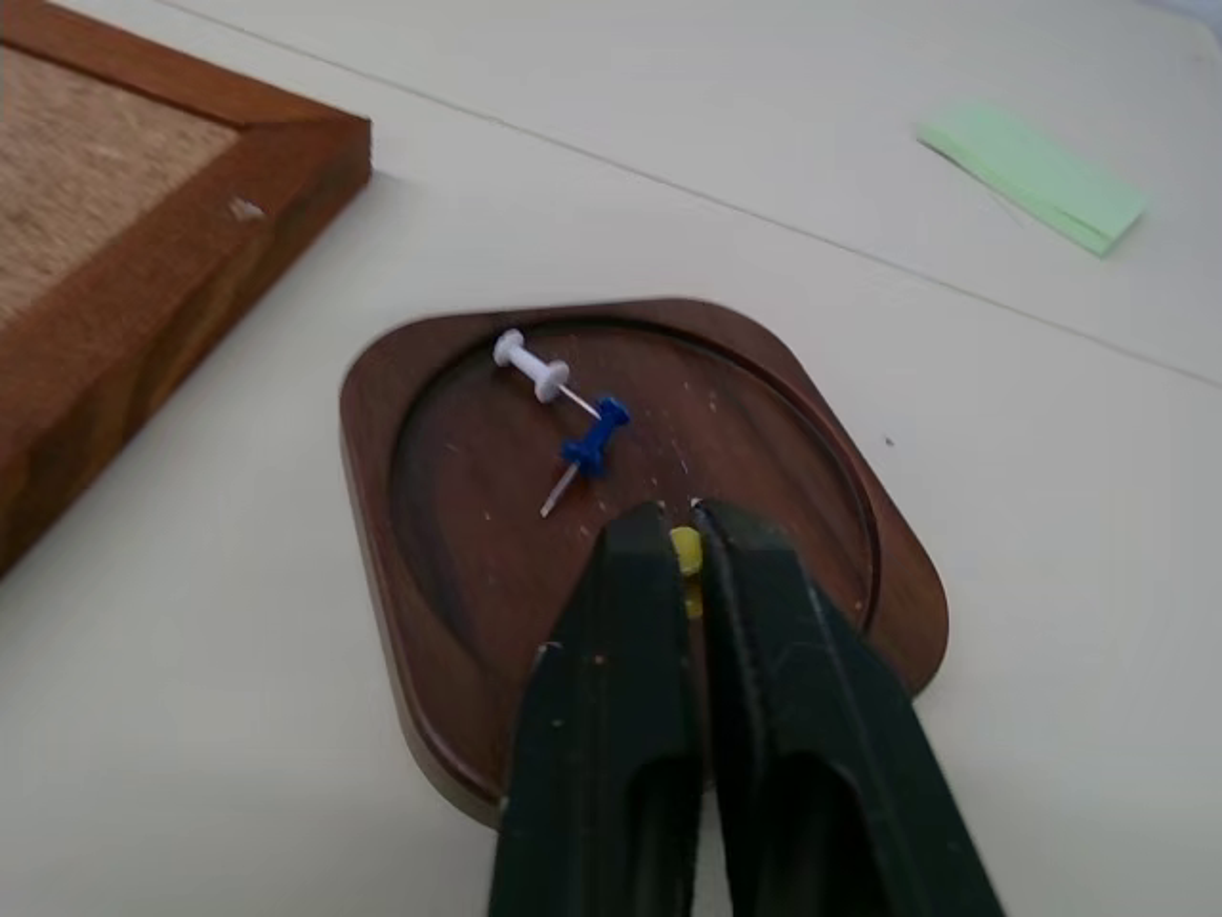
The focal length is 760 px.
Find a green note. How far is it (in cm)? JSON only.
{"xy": [1066, 191], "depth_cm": 28.9}
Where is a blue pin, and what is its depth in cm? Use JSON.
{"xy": [583, 453], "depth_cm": 13.6}
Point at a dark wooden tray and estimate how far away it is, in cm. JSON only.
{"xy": [451, 447], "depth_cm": 13.3}
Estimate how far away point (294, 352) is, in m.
0.147
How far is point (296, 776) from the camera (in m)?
0.102
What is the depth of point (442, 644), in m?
0.112
